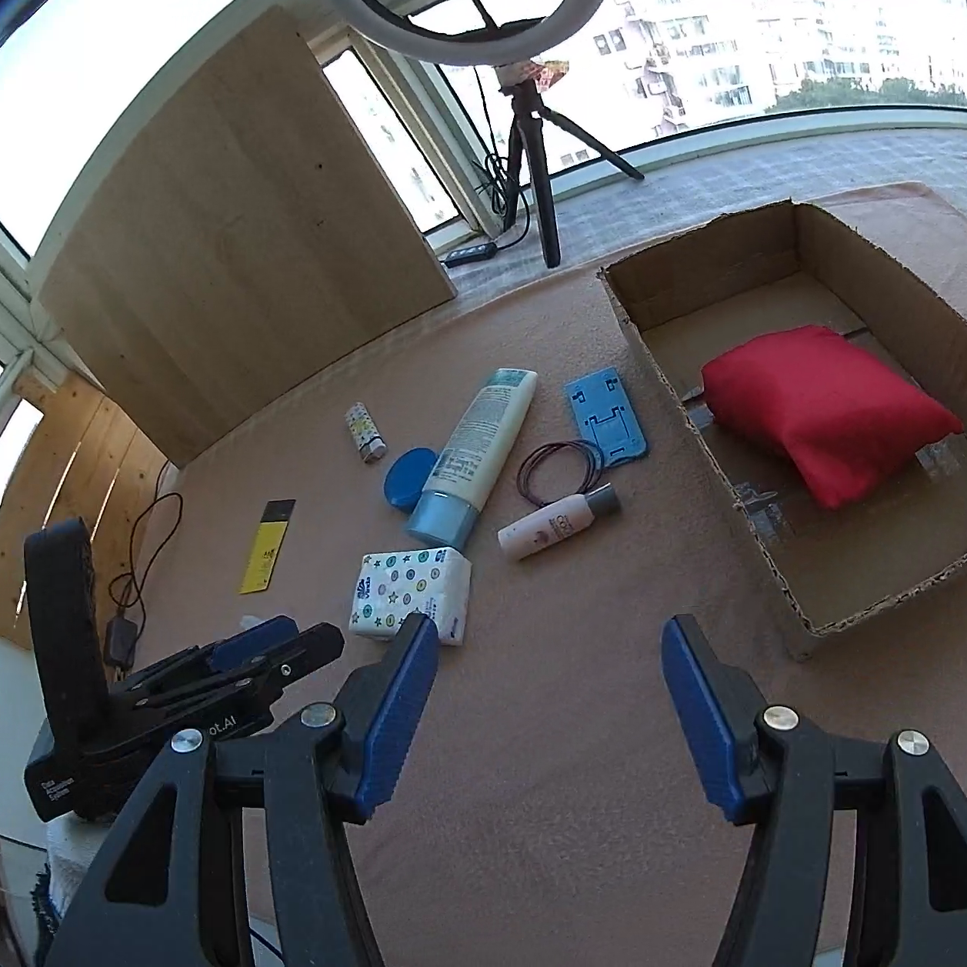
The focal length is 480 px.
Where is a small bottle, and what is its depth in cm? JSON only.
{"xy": [573, 513], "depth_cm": 26.4}
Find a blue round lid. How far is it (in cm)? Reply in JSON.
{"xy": [406, 475], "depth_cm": 33.9}
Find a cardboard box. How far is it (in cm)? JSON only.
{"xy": [778, 267], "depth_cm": 29.6}
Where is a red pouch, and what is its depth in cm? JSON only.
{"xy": [808, 395], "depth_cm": 19.5}
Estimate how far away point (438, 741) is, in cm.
24.3
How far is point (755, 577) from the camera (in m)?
0.22
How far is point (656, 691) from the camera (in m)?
0.21
